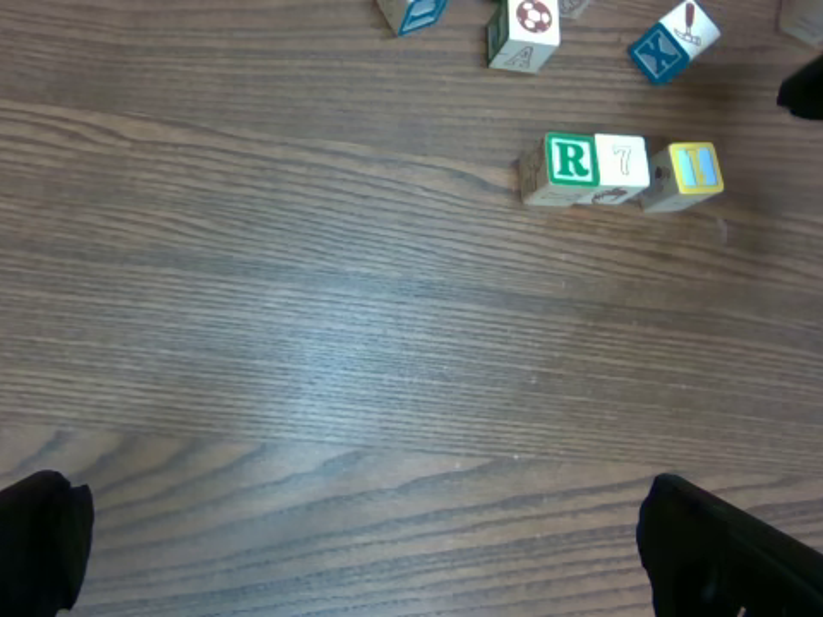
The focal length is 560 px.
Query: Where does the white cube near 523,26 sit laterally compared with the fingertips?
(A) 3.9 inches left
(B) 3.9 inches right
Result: B
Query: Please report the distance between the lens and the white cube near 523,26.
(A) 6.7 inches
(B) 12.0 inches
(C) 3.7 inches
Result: B
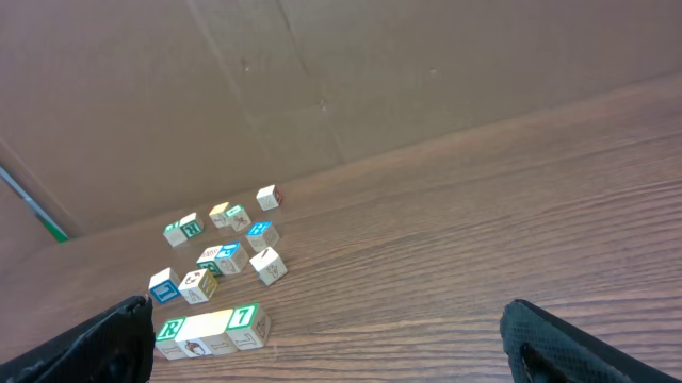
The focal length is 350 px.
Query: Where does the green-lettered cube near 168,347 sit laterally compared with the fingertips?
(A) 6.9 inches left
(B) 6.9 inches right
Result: A
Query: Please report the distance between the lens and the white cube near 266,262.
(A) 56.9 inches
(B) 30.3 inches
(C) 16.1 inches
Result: C
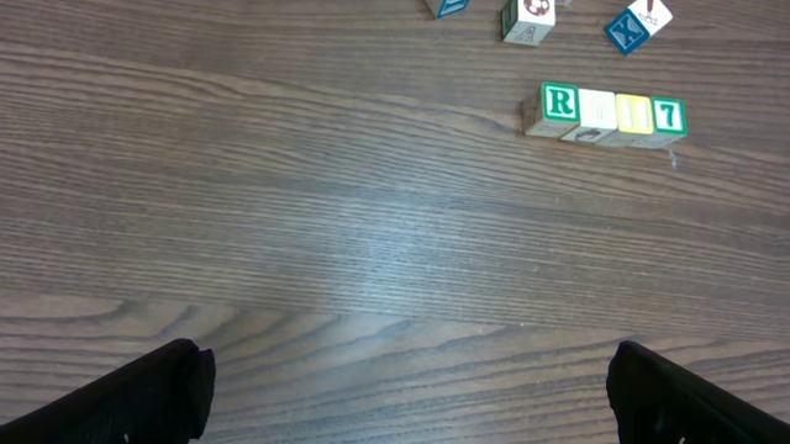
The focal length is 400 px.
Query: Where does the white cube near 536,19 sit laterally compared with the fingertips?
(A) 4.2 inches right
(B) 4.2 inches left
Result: A
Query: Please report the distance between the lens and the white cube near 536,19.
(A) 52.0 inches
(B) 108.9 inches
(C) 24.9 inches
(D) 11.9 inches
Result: D
